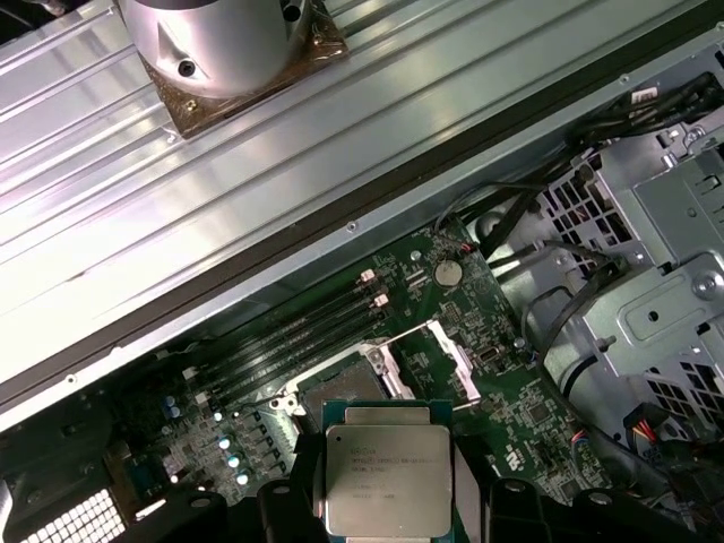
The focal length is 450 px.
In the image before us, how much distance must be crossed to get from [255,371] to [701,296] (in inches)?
11.54

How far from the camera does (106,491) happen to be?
0.294m

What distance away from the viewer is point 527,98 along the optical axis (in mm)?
196

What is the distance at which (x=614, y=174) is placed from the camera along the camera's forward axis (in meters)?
0.263

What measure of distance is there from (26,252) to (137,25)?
20.8cm

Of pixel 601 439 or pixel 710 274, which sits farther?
pixel 601 439

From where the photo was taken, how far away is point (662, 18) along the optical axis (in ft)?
1.222

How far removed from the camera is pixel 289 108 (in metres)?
0.379

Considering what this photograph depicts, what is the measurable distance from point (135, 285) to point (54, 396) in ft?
0.626

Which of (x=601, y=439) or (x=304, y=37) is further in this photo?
(x=304, y=37)

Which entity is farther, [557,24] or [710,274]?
[557,24]

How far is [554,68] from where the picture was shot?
0.372 metres

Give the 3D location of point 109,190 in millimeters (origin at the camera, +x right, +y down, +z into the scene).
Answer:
(-214, -74, 376)

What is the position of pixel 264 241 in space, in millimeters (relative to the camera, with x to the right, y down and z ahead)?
(-42, -16, 193)

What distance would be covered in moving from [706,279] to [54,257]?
0.471 m

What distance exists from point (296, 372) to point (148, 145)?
0.759ft

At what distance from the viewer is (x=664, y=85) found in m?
0.236

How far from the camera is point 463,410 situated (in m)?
0.331

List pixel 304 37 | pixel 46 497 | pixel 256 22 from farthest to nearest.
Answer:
pixel 304 37 > pixel 256 22 > pixel 46 497

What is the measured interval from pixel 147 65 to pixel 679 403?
0.489 m

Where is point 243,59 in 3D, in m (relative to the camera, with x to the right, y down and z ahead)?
(-0.090, -0.166, 0.337)

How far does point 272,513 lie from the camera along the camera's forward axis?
0.095 m

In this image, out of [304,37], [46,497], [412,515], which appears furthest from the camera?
[304,37]
